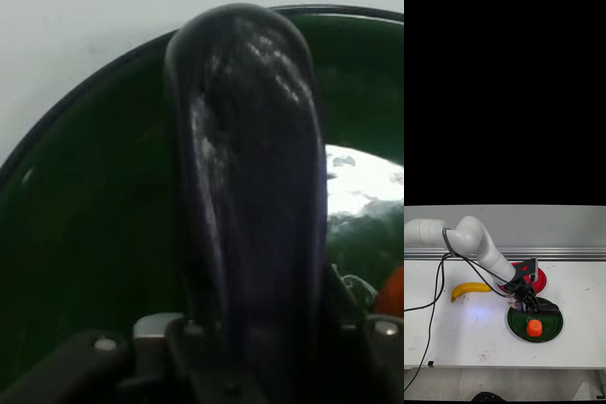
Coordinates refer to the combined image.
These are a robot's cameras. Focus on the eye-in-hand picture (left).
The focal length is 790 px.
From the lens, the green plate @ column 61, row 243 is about 25.2 cm away.
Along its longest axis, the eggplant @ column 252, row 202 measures 7.9 cm.
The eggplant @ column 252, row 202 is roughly 2.8 cm across.
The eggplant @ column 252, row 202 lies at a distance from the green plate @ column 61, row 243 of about 10.8 cm.
